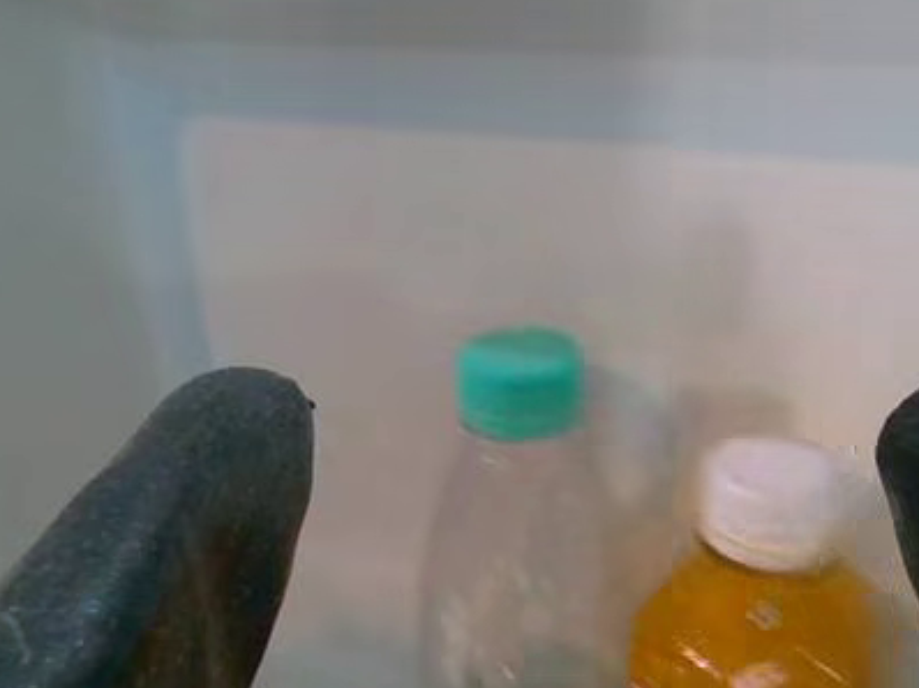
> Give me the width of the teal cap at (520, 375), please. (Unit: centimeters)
2.9 centimeters
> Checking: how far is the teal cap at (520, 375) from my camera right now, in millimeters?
212 millimeters
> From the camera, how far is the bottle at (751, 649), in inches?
7.8 inches
